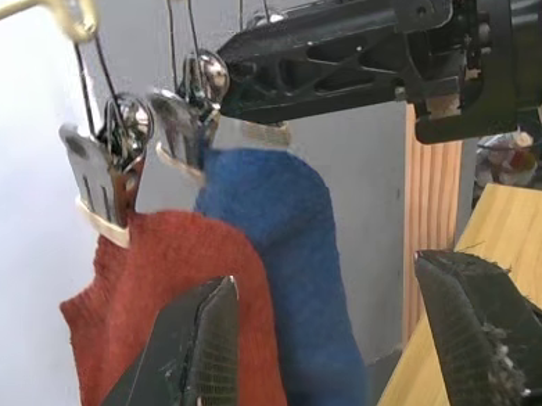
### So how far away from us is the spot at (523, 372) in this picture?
65 millimetres

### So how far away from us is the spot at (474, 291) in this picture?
80 millimetres

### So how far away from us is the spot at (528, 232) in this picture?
435 millimetres

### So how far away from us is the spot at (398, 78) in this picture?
145 millimetres

